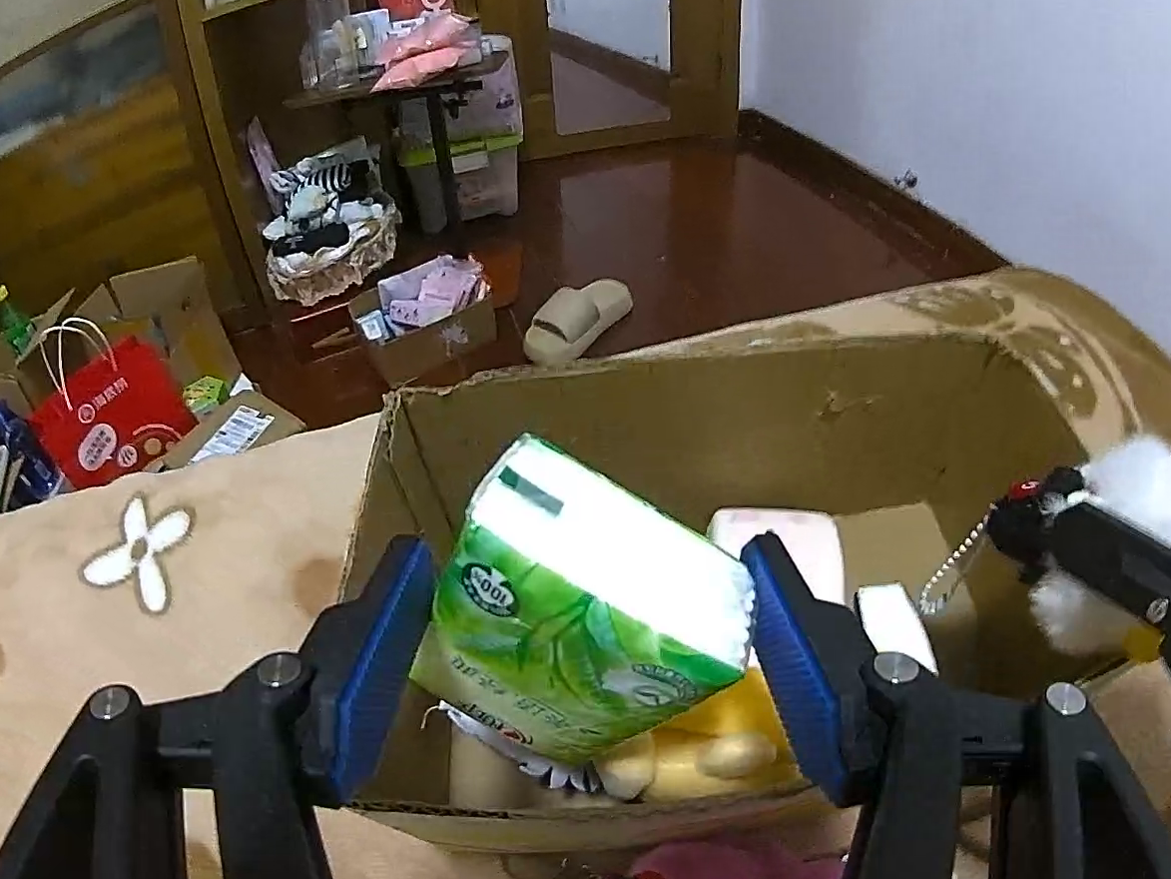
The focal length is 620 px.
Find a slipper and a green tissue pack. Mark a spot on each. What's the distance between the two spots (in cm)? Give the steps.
Slipper: pixel (576, 317), depth: about 106.6 cm
Green tissue pack: pixel (584, 617), depth: about 9.3 cm
Gap across the image: about 16.3 cm
Depth gap = 106.6 - 9.3 = 97.3 cm
Total distance = sqrt(gap across the image^2 + depth gap^2) = sqrt(16.3^2 + 97.3^2) = 98.7 cm
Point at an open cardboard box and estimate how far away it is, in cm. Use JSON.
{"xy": [695, 407], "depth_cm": 22.6}
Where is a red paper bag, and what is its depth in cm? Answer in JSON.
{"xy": [105, 418], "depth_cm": 68.0}
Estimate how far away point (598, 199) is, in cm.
164.1
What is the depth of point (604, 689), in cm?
10.1
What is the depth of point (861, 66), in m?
1.40
